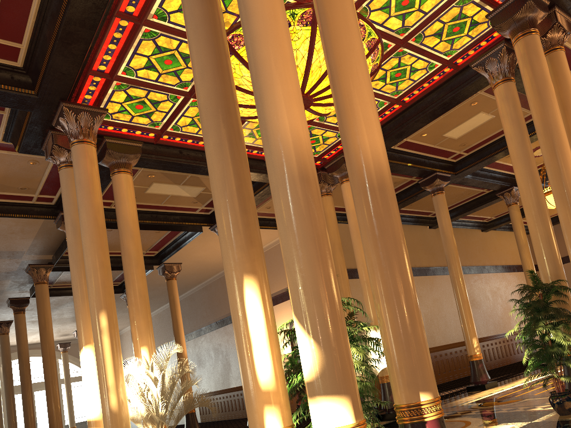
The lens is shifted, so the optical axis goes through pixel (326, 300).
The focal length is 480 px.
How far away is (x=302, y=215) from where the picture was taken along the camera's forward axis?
130 inches

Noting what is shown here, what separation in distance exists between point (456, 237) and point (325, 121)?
465 inches

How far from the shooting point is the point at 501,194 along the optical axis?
52.5ft

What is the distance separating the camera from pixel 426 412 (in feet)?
11.9

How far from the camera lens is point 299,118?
3.44 meters

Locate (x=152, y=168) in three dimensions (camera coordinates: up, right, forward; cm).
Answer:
(264, -346, 968)

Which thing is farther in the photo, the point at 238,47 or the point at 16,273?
the point at 16,273

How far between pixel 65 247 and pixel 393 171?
29.8 feet

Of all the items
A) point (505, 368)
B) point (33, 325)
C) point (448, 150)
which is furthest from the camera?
point (33, 325)

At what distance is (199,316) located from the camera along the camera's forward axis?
75.0 ft

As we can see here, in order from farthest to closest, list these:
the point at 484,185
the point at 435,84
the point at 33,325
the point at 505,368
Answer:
the point at 33,325, the point at 505,368, the point at 484,185, the point at 435,84

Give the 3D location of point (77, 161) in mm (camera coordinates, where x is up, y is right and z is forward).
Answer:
(2081, -3718, 7255)

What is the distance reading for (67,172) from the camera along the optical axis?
790 cm

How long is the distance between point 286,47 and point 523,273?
2185 centimetres

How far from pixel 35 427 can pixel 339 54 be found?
17346 mm

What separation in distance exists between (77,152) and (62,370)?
27.2 metres

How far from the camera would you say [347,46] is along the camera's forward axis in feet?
13.3

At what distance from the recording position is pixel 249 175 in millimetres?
4151

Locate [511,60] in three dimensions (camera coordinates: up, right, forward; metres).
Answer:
(3.96, 3.04, 8.01)

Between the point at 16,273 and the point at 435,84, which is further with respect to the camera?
the point at 16,273

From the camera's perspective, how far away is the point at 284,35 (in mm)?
3547

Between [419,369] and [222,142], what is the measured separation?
247 cm
